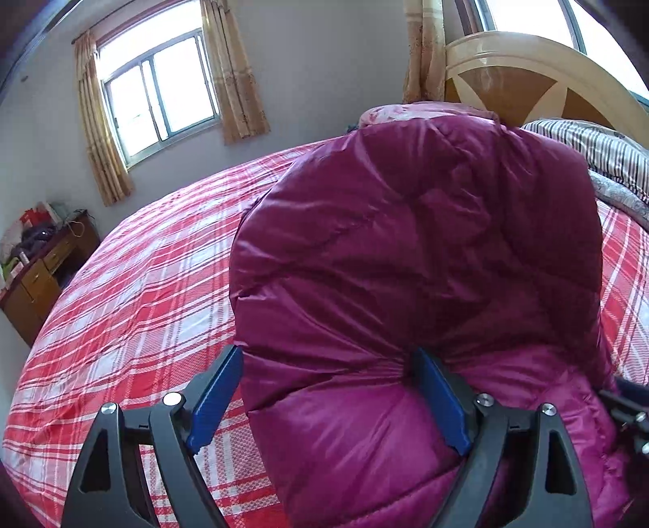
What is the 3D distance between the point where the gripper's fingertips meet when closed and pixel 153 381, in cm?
21.8

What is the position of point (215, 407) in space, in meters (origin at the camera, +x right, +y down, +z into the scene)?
(-0.044, 0.050, 0.084)

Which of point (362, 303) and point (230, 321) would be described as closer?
point (362, 303)

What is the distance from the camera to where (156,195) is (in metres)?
1.62

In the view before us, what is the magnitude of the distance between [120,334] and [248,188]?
1.866 ft

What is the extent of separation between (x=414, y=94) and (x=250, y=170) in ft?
4.86

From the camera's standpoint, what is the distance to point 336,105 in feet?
6.69

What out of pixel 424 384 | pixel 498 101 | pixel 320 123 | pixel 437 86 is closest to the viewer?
pixel 424 384

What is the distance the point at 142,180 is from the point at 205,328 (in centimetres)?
202.4

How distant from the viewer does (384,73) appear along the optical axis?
1.90 meters

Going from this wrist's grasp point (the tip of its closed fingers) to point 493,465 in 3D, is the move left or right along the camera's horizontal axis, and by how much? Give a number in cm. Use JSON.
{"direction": "right", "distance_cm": 4.5}

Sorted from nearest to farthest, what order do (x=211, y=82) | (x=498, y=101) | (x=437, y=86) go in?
(x=498, y=101), (x=437, y=86), (x=211, y=82)

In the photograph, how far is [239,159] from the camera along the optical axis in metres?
1.91

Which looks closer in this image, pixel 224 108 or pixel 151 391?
pixel 151 391

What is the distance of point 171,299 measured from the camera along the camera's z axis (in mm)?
326

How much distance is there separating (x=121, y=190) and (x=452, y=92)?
2519 millimetres

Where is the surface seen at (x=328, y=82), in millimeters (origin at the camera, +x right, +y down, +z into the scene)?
(17, -1876, 1879)

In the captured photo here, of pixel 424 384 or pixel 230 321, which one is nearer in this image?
pixel 424 384

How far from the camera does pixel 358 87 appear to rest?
1.98m

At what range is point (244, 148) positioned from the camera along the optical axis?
1900mm

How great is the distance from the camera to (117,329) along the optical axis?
0.29m

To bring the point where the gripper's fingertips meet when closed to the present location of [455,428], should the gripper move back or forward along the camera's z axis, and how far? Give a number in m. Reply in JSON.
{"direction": "back", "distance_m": 0.063}

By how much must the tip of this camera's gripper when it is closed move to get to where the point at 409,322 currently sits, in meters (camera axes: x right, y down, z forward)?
(0.042, -0.013, -0.008)

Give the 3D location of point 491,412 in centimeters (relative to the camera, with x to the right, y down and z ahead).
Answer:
(5.6, 4.5, 6.3)

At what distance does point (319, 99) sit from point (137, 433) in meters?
2.59

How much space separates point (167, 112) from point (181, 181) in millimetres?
750

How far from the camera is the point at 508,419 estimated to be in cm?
5.8
